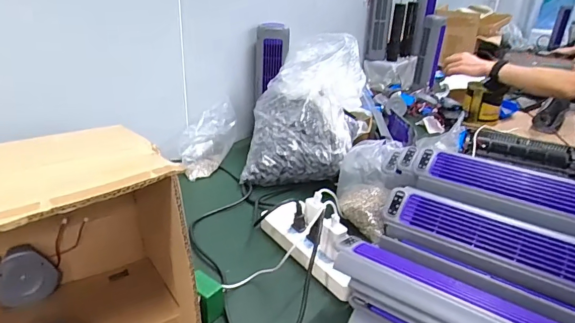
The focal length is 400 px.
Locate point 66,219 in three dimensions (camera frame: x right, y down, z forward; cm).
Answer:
(-31.1, 8.1, 56.4)

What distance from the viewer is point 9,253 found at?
54.9cm

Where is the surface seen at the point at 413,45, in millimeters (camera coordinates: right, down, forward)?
(553, -513, 1763)

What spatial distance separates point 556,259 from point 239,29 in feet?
4.477

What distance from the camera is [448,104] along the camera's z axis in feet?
4.684

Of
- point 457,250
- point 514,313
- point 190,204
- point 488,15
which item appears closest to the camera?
point 514,313

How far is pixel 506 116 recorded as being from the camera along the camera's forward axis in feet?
4.772

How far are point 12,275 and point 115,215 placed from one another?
0.486 feet

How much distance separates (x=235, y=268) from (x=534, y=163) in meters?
0.818

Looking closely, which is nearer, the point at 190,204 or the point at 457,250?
the point at 457,250

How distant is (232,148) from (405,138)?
43.6 cm

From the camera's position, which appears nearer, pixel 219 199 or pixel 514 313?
pixel 514 313

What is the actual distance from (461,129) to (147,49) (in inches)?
32.94

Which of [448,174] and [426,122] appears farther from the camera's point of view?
[426,122]

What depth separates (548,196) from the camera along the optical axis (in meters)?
0.548

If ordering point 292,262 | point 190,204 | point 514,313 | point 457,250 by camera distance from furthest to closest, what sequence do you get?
point 190,204
point 292,262
point 457,250
point 514,313

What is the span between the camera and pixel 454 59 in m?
1.281

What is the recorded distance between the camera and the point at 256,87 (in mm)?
1118

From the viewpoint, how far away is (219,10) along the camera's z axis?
155.3cm

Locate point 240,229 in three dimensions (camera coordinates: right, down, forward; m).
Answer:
(-0.087, 0.126, 0.744)

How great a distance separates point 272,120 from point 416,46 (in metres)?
1.099

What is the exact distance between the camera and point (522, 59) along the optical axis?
2309 millimetres

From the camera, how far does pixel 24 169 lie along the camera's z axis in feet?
1.351
